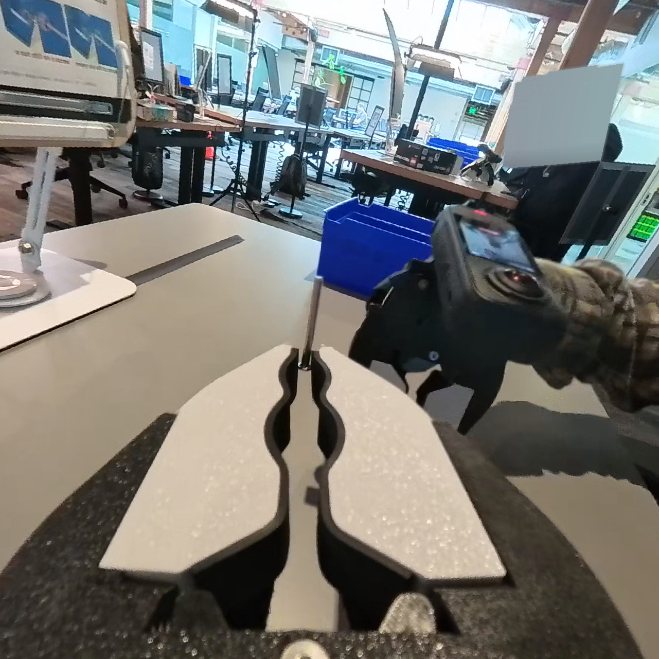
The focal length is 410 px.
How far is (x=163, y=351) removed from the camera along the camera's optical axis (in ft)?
1.271

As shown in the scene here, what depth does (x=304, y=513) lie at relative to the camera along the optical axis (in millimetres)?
262

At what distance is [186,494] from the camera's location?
7.1 cm

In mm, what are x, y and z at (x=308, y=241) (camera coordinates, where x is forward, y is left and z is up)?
(861, 49, 169)

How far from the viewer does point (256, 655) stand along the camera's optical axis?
4.5 centimetres

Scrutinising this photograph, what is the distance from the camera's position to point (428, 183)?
1814 mm

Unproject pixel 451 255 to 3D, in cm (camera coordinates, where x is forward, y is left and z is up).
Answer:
(20.7, -5.6, 3.3)

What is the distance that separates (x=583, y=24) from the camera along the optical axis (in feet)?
11.288

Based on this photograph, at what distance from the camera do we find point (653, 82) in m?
5.526

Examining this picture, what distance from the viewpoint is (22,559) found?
0.057 metres

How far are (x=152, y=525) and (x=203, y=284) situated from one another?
51.2 centimetres

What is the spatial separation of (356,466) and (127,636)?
47 millimetres

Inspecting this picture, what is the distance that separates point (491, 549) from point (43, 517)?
24.8 centimetres

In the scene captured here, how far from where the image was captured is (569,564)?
0.209ft

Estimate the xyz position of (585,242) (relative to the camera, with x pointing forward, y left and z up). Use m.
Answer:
(1.787, -1.013, 0.333)
